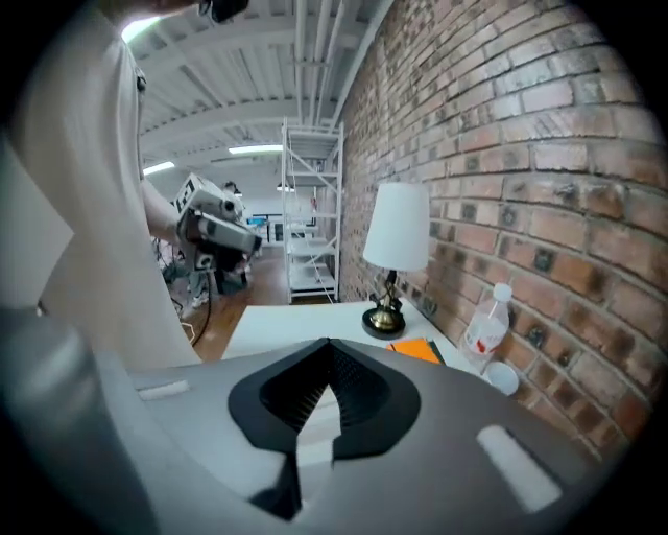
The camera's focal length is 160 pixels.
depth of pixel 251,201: 3745mm.
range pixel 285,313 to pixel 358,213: 907mm.
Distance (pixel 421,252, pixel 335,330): 308mm.
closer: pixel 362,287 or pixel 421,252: Pixel 421,252.
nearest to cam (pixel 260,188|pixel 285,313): Pixel 285,313.
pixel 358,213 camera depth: 1139mm.
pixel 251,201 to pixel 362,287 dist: 4040mm.
